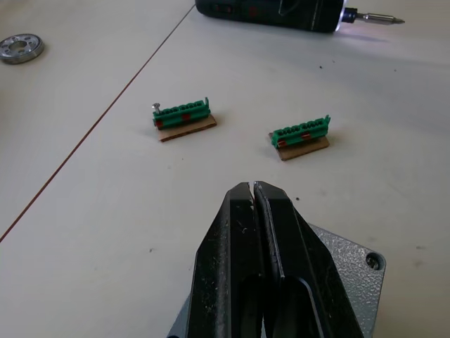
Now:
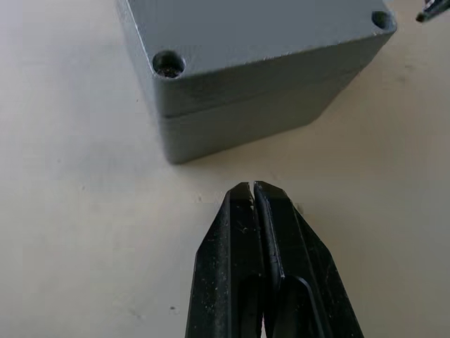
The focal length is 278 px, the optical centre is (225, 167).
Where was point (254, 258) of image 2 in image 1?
on the gripper
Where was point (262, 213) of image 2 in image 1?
on the gripper
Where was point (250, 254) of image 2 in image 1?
on the gripper
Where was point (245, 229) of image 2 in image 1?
on the gripper
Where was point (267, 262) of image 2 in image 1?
on the gripper
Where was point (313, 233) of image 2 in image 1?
on the gripper
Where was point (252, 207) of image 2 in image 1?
on the gripper
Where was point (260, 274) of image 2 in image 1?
on the gripper
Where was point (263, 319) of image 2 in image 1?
on the gripper
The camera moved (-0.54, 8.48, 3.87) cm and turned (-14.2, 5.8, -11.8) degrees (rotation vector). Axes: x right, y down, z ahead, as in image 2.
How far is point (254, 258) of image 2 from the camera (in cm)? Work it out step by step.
Same point in image 1: it moves with the camera, so can't triangulate
Depth ≈ 6.1 cm
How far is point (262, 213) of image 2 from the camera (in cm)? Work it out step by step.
Same point in image 1: it moves with the camera, so can't triangulate
Depth ≈ 7.4 cm
